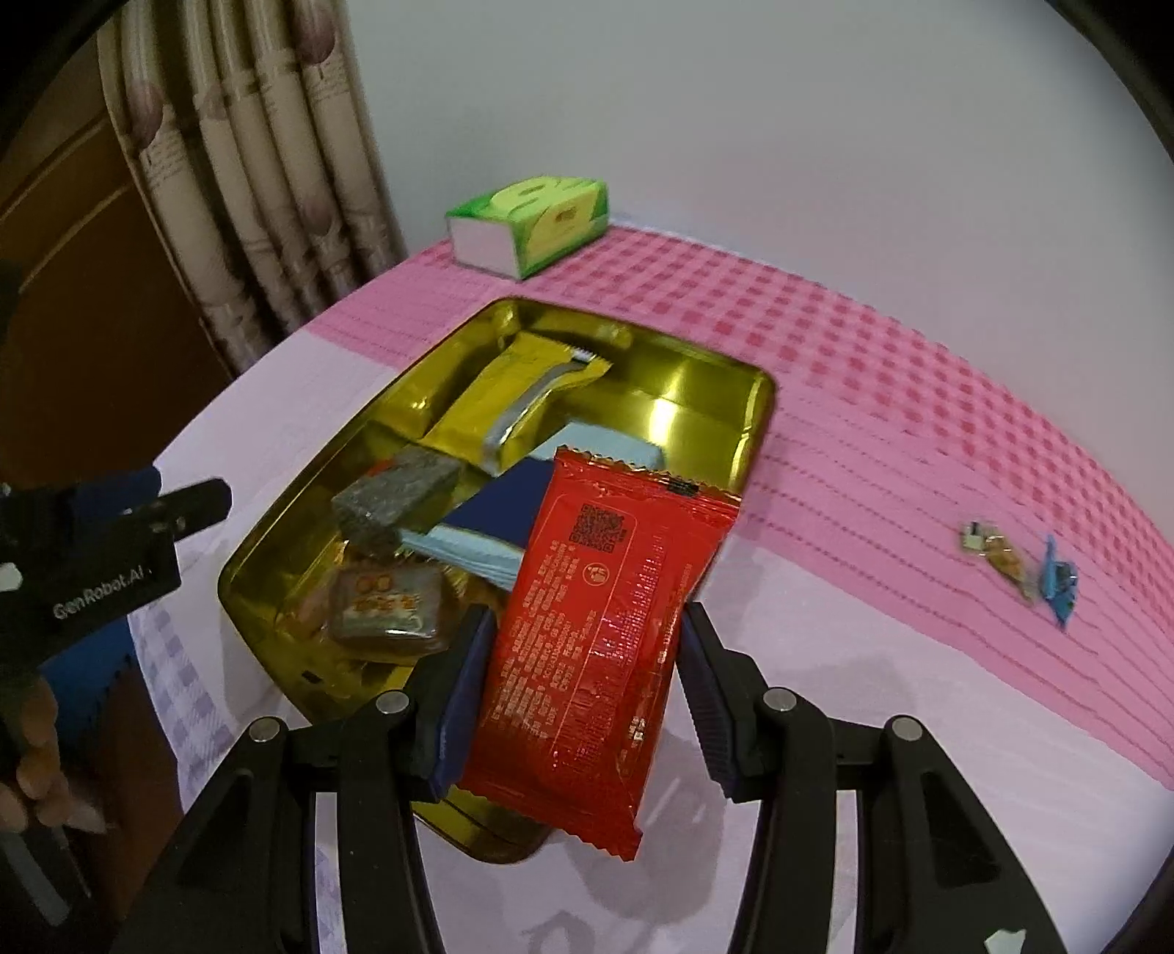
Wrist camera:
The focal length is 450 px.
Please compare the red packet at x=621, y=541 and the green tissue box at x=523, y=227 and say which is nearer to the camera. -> the red packet
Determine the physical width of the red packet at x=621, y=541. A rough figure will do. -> About 4 cm, judging by the image.
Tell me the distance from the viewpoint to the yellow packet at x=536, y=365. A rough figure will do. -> The yellow packet at x=536, y=365 sits about 25 cm away.
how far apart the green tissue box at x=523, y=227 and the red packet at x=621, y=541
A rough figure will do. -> Estimated: 31 cm.
